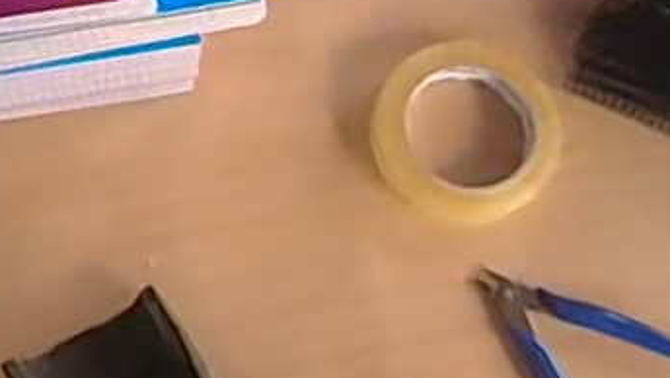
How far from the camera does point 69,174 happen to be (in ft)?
2.23

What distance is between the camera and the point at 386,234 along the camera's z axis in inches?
27.06

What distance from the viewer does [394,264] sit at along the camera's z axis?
684 mm

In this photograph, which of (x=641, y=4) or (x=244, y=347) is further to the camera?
(x=641, y=4)

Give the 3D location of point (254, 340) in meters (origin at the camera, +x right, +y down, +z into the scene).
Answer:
(-0.047, 0.086, 0.667)

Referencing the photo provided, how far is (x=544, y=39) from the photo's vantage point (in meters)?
0.77

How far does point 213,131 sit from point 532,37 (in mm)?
215

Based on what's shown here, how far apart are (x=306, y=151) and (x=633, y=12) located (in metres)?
0.21

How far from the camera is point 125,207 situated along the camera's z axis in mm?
679

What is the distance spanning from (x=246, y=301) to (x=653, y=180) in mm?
251

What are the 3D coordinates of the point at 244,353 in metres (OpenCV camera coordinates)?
(-0.052, 0.094, 0.665)

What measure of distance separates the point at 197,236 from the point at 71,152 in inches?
3.63

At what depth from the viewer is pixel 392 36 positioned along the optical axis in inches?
30.03

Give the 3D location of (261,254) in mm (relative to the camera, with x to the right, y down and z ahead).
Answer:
(-43, 38, 679)

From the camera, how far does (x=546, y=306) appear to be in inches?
27.24

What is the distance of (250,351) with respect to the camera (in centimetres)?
66.5

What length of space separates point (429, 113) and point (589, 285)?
0.445ft

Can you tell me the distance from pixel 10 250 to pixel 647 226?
14.68 inches

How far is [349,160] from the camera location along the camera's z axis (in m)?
0.71
